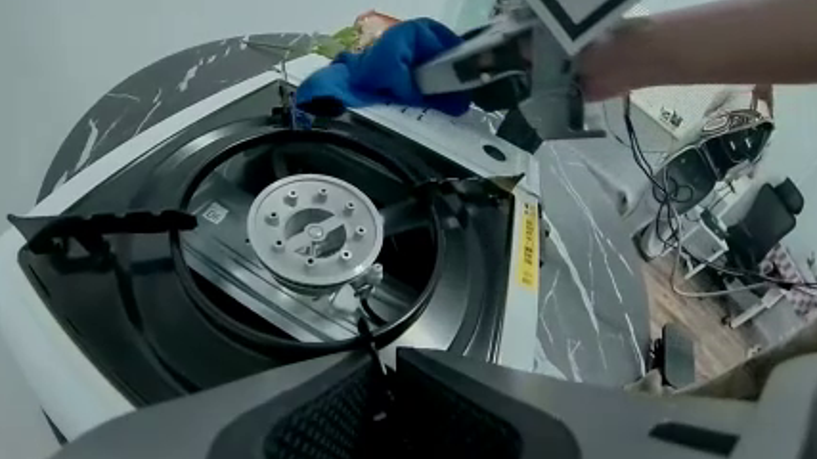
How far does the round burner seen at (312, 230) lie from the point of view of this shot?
Estimated at 14.0 centimeters.
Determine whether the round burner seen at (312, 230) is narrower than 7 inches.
Yes
